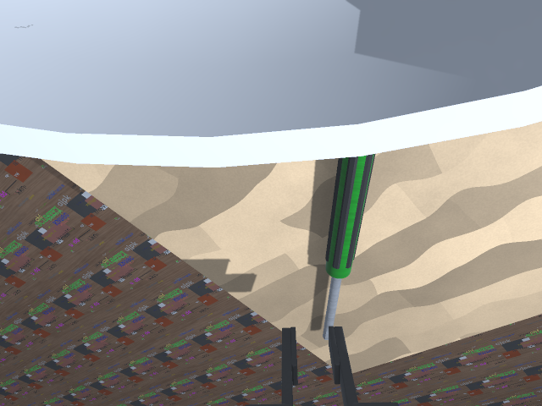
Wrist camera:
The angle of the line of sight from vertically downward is 41°.
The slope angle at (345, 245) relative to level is 9°.
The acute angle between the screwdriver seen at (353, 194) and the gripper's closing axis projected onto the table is 87°.
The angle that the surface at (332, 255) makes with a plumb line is 39°.
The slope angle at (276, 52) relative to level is 78°.
